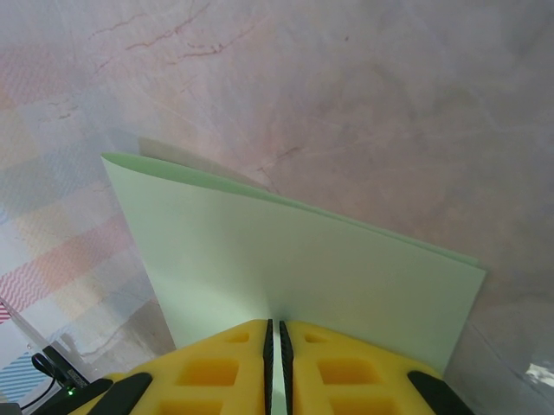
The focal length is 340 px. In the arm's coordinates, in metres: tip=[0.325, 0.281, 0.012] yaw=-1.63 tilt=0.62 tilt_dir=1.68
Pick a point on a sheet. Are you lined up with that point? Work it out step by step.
Sheet: pixel (286, 251)
Spot straight below the gripper: (278, 336)
Error right in the picture ≈ 0.003 m
Error up in the picture ≈ 0.031 m
Picture right, in the arm's axes = (cos(yaw), sin(yaw)) = (cos(-1.63), sin(-1.63)) = (-0.059, -0.998)
Picture up, in the arm's axes = (-sin(yaw), cos(yaw)) = (0.998, -0.059)
Move = error right × picture right + error up × picture up = 0.003 × (-0.059, -0.998) + 0.031 × (0.998, -0.059) = (0.031, -0.005) m
Target = tip + move = (0.325, 0.281) + (0.031, -0.005) = (0.356, 0.276) m
Distance to move = √(0.031² + (-0.005)²) = 0.031 m
Lined up (within 0.02 m)? 0.031 ≥ 0.02, so no
